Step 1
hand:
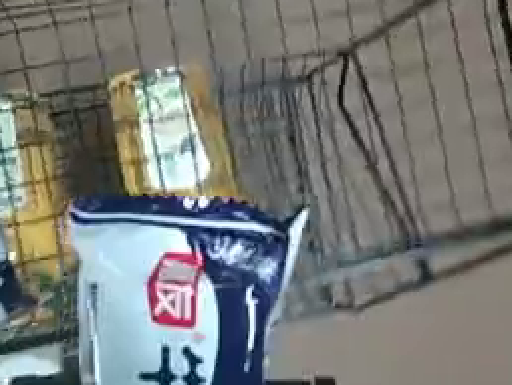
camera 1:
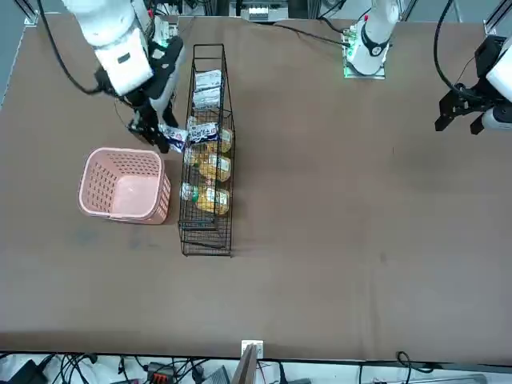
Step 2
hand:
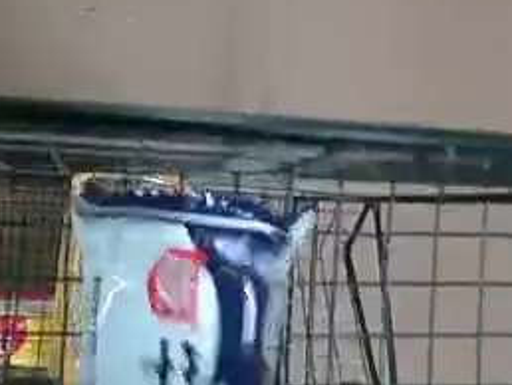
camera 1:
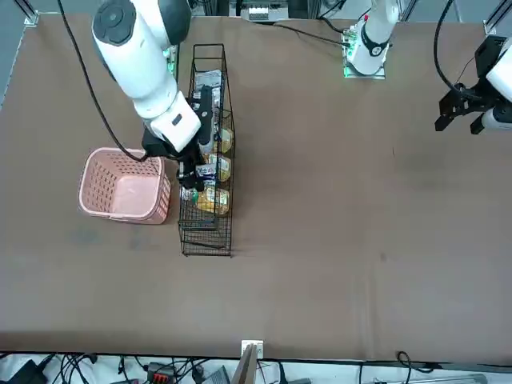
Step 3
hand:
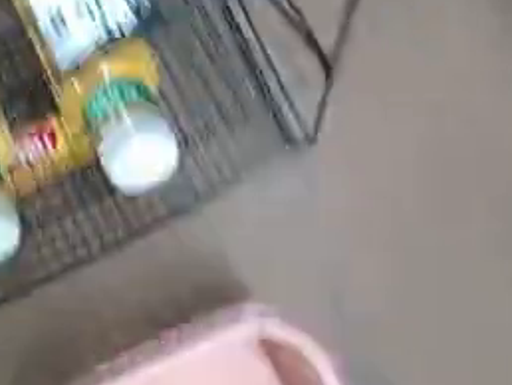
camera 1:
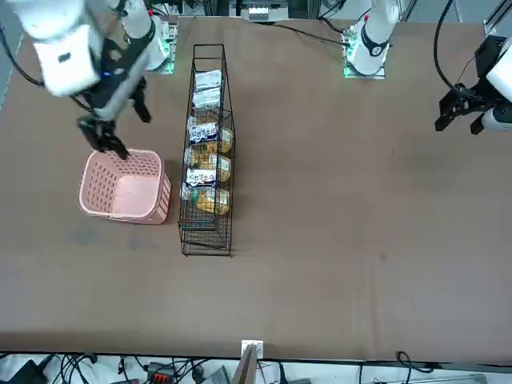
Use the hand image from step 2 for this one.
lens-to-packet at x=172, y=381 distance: 4.7 in
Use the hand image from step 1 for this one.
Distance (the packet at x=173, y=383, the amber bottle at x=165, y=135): 11.5 in
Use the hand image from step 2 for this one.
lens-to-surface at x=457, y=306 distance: 22.5 in
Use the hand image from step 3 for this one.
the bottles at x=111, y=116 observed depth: 15.5 in
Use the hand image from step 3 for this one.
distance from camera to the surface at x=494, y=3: 27.2 in
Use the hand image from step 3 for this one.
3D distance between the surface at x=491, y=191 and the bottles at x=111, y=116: 16.3 in
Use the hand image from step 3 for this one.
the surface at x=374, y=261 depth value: 26.8 in
